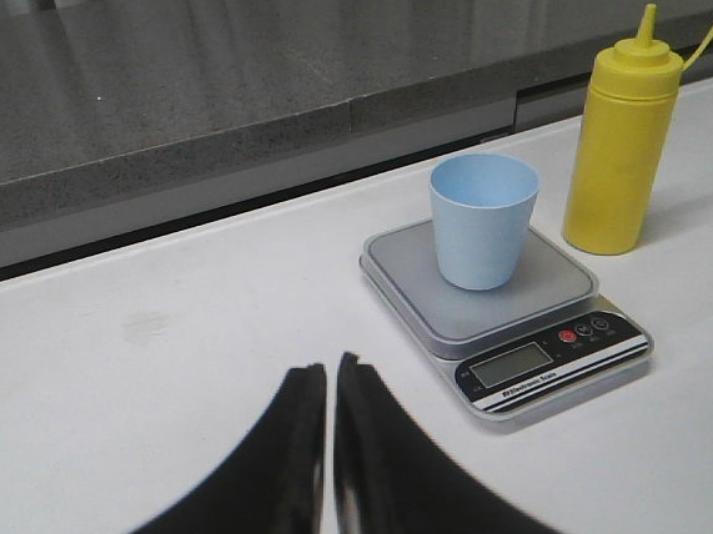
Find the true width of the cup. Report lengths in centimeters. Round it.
6
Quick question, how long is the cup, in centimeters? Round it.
10
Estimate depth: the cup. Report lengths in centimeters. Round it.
47
